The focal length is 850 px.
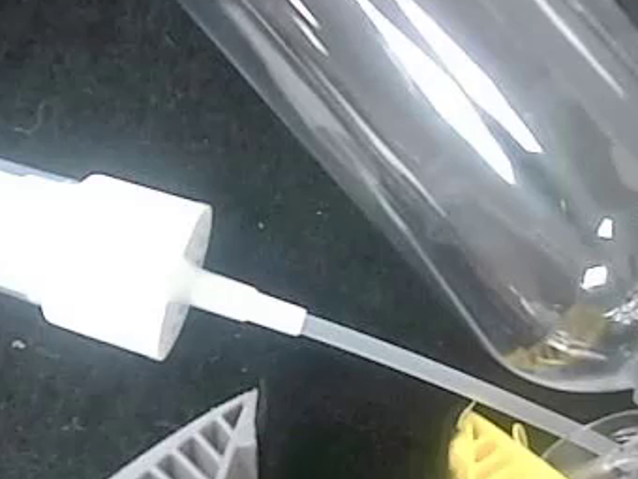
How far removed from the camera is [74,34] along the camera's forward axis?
0.155m

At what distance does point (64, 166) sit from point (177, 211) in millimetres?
34

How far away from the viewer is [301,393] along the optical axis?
150 millimetres

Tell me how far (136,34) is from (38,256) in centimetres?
4.8

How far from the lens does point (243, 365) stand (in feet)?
0.493

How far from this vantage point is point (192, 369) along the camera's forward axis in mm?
150

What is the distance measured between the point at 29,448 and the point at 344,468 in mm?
55

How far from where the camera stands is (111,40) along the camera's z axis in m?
0.155

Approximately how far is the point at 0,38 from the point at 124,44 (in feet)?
0.071

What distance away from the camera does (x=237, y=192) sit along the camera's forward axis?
0.153m

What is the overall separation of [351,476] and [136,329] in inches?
1.95

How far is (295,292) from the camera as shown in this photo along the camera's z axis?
0.495 ft

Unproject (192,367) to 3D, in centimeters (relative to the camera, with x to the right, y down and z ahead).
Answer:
(-2.2, 2.2, 15.0)

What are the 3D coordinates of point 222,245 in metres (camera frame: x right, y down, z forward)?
(-0.017, 0.001, 0.152)

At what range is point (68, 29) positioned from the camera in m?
0.156

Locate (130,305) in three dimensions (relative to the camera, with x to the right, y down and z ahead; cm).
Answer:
(-2.8, 1.0, 12.6)

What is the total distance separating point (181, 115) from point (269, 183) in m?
0.020

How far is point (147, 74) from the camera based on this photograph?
155mm
